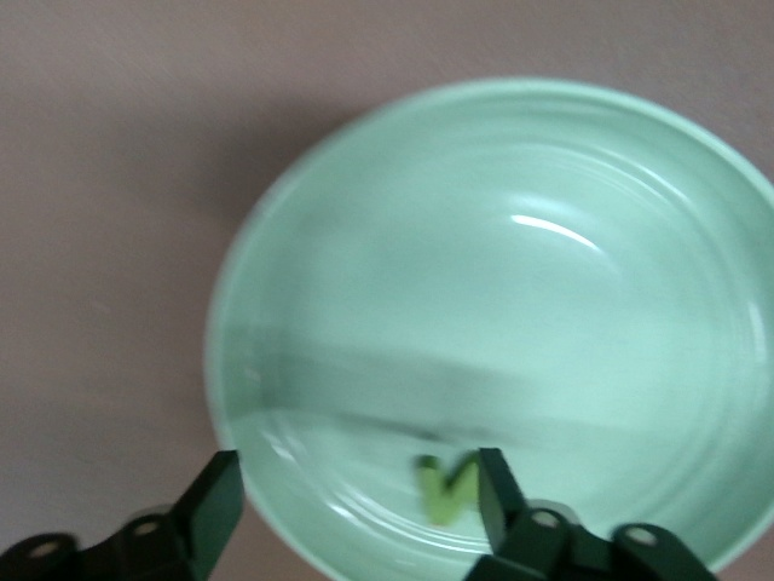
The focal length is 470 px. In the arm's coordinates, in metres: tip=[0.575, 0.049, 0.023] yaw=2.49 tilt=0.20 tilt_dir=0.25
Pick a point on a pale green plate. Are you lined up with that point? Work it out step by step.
Pale green plate: at (508, 303)
Spot straight below the gripper: (369, 427)
Offset right in the picture ≈ 0.051 m
Offset up in the picture ≈ 0.053 m
Picture right, in the arm's axes = (cos(yaw), sin(yaw)) = (cos(2.49), sin(2.49)) = (-0.795, 0.606)
Picture up, in the arm's axes = (-sin(yaw), cos(yaw)) = (-0.606, -0.795)
Move = offset right * picture right + offset up * picture up = 0.051 * (-0.795, 0.606) + 0.053 * (-0.606, -0.795) = (-0.073, -0.011) m
Goal = tip + move = (0.575, 0.049) + (-0.073, -0.011) = (0.502, 0.038) m
Distance to move = sqrt((-0.073)^2 + (-0.011)^2) = 0.074 m
Lined up (within 0.02 m)? 0.074 >= 0.02, so no
